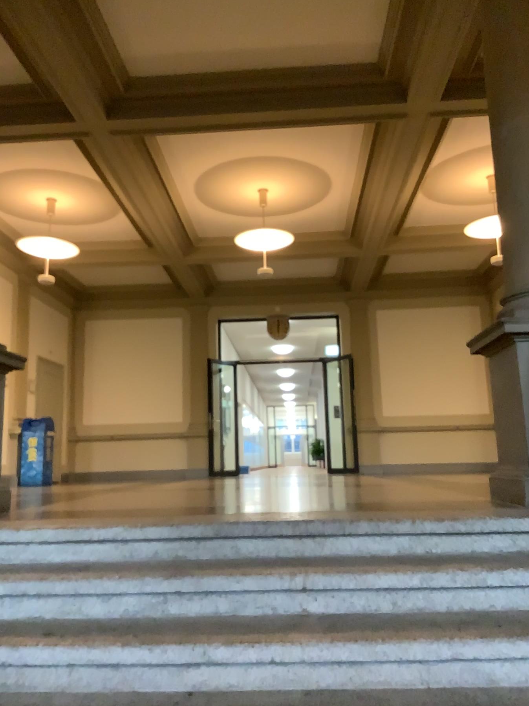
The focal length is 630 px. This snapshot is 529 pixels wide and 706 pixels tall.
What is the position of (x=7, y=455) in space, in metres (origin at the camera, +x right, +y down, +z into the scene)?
(-1.44, 0.57, 3.54)

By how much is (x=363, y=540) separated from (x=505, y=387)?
4.50ft

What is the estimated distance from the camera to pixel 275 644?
2.05 meters

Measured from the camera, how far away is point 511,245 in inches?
131

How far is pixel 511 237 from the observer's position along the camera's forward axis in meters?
3.33

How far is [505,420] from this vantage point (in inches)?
136

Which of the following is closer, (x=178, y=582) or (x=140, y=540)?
(x=178, y=582)

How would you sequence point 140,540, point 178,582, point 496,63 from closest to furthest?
point 178,582, point 140,540, point 496,63

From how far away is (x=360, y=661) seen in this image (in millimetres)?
1992

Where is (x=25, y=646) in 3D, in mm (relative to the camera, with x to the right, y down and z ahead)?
(-775, 951, 2047)

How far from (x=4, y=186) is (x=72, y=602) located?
3.24 metres

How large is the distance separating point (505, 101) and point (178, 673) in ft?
10.6

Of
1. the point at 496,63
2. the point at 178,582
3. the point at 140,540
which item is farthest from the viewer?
the point at 496,63

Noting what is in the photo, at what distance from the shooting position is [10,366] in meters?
3.65

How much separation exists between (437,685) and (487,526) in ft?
2.80

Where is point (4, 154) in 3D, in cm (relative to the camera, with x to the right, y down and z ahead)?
(-178, -136, 429)

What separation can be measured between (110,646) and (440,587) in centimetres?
117

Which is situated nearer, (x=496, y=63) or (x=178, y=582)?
(x=178, y=582)

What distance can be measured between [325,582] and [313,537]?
27 centimetres

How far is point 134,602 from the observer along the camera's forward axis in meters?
2.35

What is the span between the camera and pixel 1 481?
347 cm

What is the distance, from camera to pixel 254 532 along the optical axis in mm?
2681
